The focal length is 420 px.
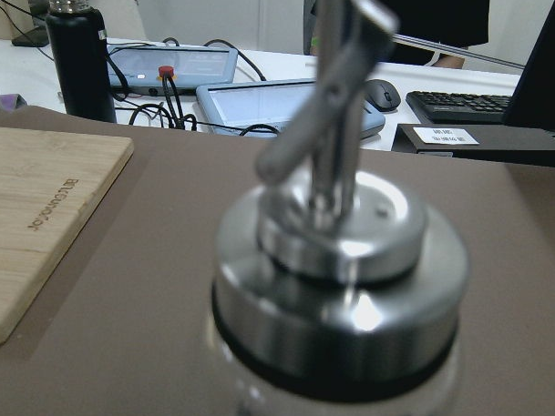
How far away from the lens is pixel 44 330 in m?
0.259

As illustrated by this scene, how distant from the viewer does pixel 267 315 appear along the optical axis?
0.168 metres

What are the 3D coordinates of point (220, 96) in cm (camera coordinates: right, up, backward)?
(-10.4, 20.2, -76.5)

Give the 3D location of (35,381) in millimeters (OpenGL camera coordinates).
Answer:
(-135, -97, -233)

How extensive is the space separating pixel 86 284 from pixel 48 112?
281 mm

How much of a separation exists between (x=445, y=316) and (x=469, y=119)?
67.3 cm

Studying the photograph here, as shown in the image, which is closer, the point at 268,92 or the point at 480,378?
the point at 480,378

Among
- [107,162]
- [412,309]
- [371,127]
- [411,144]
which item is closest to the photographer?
[412,309]

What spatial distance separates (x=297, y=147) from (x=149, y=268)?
19.7 cm

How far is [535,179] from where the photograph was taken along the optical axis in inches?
17.71

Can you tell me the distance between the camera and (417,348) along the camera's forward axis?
18.3 cm

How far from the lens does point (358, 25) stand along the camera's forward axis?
13.5cm

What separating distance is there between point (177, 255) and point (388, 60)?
1148 mm

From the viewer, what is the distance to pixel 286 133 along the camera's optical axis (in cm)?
15.5

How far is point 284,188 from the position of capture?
0.183 m

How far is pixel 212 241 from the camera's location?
335 millimetres

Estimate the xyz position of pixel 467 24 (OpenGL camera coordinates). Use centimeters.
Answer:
(56.8, 55.0, -126.0)

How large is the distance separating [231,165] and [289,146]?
0.934ft

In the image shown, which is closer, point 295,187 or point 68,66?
point 295,187

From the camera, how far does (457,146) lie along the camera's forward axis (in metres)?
0.582

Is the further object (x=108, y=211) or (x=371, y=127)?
(x=371, y=127)

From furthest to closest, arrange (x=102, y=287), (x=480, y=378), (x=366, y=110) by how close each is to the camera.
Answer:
(x=366, y=110)
(x=102, y=287)
(x=480, y=378)

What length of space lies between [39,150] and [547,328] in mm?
446
